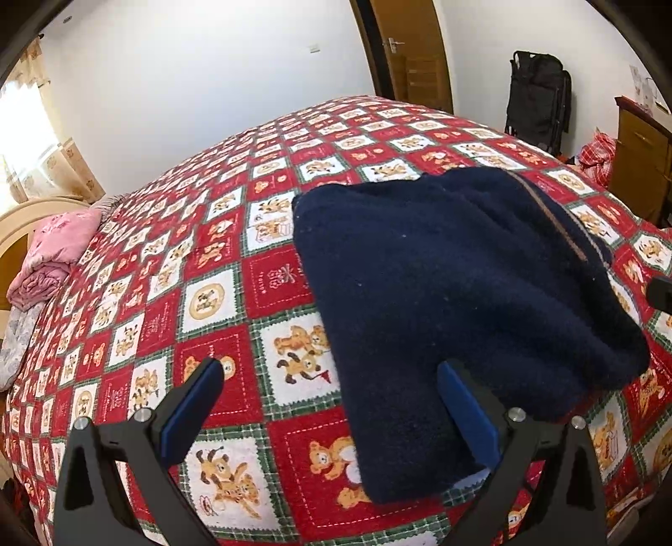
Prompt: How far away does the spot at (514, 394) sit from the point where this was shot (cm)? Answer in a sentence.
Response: Measured from the camera, the spot at (514, 394) is 10.2 cm away.

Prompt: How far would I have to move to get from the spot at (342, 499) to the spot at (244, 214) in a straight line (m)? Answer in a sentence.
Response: The straight-line distance between the spot at (342, 499) and the spot at (244, 214) is 0.367 m.

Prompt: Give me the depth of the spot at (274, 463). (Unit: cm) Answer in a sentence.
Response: The spot at (274, 463) sits 13.3 cm from the camera.

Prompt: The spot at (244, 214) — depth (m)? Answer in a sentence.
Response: Relative to the camera, the spot at (244, 214) sits at a depth of 0.362 m.

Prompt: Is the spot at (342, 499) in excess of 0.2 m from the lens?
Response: no

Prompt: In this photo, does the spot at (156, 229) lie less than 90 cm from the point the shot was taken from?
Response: yes

